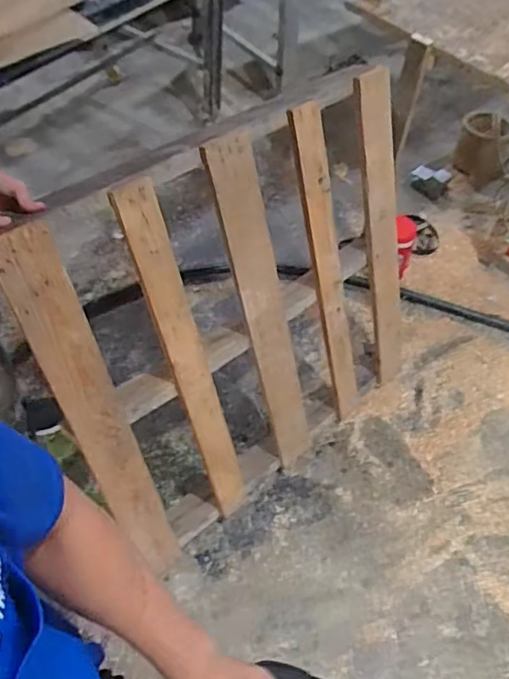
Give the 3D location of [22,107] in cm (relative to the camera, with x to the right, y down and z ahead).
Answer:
(-91.1, -90.9, 233.7)

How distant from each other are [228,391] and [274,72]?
5.098ft

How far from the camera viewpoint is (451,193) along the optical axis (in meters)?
2.410

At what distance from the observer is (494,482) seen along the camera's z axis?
1.663 m

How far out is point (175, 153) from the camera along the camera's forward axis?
1.073 meters

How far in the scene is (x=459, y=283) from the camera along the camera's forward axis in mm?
2128

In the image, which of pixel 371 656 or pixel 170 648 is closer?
pixel 170 648

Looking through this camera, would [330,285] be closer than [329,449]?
Yes

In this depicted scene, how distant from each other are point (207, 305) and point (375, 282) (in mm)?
634

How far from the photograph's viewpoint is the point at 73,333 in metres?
1.033

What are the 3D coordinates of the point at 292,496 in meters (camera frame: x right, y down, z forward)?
(0.107, 0.435, 1.597)

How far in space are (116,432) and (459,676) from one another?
99.1cm

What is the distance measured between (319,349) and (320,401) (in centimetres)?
19.2

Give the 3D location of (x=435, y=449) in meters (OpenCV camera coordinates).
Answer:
(0.540, 0.330, 1.719)

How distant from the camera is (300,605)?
143.0cm

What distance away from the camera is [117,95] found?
2617 mm

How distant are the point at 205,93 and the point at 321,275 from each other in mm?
1405

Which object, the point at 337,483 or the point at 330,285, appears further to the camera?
the point at 337,483

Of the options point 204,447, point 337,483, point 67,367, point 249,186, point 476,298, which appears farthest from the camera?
point 476,298

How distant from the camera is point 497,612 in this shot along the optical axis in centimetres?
144.7

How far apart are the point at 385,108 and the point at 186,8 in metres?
1.606

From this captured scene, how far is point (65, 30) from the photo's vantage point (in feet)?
5.146

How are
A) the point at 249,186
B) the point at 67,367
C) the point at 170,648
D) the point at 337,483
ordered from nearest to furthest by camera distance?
the point at 170,648
the point at 67,367
the point at 249,186
the point at 337,483
